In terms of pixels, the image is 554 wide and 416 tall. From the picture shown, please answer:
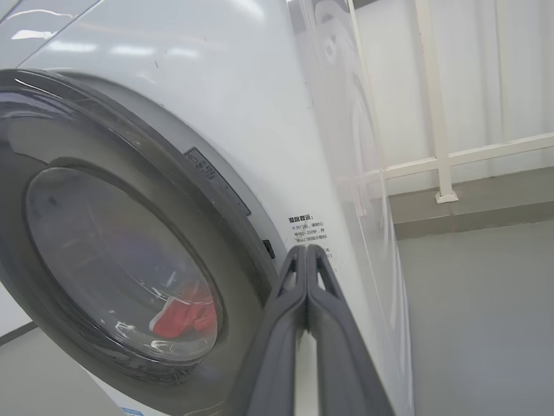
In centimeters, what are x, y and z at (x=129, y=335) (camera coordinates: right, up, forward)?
(-22.5, -19.6, 44.4)

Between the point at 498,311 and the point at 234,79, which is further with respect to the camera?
the point at 498,311

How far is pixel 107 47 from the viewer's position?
22.6 cm

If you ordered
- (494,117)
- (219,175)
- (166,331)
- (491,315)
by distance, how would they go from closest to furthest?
(219,175), (166,331), (491,315), (494,117)

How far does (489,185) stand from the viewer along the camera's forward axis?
0.976m

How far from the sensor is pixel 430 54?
0.794m

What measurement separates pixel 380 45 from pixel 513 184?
67.1cm

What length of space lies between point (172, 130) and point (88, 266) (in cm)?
34.4

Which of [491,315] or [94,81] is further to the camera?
[491,315]

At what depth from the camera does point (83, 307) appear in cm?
44.2

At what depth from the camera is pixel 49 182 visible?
35.2cm

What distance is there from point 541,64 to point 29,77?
45.77 inches

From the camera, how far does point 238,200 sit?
0.736 feet

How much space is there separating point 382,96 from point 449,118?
0.236 m

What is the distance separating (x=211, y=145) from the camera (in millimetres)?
236

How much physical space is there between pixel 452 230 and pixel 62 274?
1037 mm

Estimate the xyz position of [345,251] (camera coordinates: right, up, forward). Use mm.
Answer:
(59, -37, 237)

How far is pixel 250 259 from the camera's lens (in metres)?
0.221

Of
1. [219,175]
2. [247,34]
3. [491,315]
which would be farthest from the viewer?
[491,315]

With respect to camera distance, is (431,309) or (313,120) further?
(431,309)

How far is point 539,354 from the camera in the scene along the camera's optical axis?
49.1 cm

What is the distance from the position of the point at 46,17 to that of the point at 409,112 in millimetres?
947

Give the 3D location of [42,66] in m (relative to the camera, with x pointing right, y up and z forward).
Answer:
(-0.208, 0.126, 0.255)
